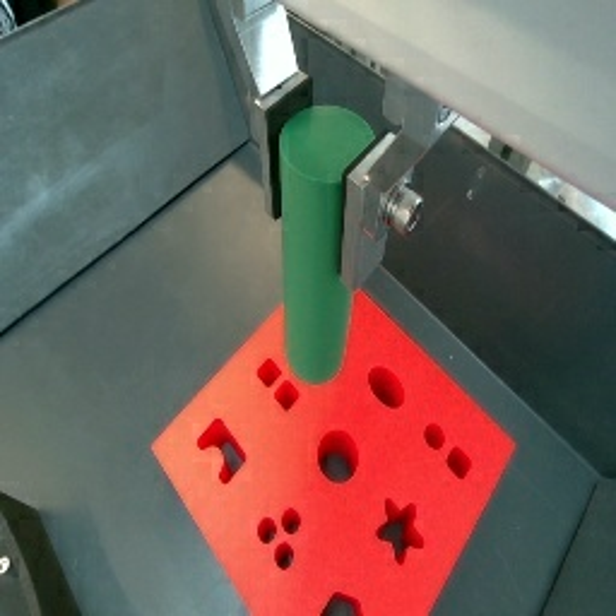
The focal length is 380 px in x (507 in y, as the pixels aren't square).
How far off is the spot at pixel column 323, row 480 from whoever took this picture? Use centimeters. 31.6 cm.
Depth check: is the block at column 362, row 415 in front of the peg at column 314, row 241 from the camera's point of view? No.
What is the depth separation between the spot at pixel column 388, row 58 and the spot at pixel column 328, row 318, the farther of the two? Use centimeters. 7.1 cm.
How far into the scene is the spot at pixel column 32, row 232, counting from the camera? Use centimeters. 44.0 cm.
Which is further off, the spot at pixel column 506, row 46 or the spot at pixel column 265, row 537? The spot at pixel column 265, row 537.
